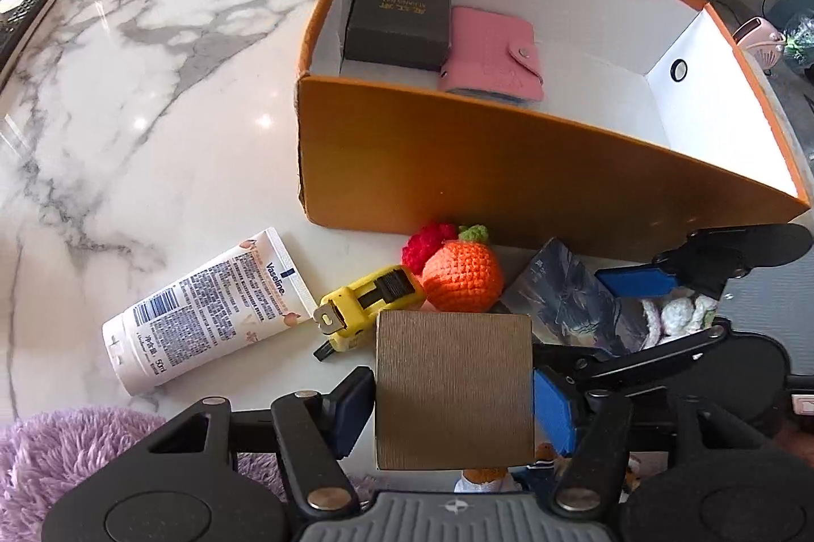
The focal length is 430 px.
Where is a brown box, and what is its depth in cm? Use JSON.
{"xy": [454, 389], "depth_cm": 14.0}
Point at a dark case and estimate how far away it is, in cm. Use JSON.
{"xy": [397, 24], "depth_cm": 25.6}
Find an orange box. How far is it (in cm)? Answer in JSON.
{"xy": [432, 162], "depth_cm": 17.6}
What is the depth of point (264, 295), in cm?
20.2
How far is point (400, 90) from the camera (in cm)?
13.6
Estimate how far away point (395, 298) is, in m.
0.179
